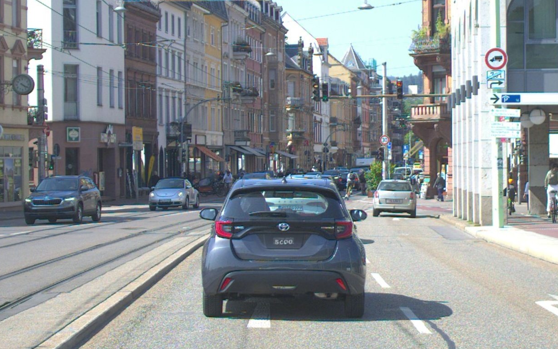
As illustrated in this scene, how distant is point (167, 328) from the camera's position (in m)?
15.7

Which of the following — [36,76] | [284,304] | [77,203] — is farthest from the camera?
[36,76]

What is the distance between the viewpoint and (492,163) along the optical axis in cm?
4718

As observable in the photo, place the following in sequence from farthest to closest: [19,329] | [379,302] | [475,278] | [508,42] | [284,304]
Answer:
[508,42] > [475,278] > [379,302] > [284,304] > [19,329]

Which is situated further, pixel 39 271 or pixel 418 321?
pixel 39 271

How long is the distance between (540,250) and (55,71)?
50.6 meters

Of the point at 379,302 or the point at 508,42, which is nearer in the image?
the point at 379,302

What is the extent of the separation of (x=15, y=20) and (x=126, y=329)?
5615 cm

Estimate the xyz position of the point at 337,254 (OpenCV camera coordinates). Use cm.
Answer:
(59, 81, 1608)

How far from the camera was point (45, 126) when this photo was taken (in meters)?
74.5

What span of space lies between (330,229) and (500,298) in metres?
4.25

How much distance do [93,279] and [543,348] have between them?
9173 millimetres

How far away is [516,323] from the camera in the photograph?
16.4 meters

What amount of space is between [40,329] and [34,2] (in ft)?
197

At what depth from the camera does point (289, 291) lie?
16.0 metres

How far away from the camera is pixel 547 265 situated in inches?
1050

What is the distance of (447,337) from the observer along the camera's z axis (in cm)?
1487

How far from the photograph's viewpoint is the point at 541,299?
19585 mm

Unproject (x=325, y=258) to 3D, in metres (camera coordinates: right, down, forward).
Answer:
(0.47, 0.85, 16.05)

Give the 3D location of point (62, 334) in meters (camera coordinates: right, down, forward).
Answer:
(-1.93, 1.42, 14.03)

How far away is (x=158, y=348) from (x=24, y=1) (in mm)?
59472

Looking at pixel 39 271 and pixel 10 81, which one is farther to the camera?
pixel 10 81

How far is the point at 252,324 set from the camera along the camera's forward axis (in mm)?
15972
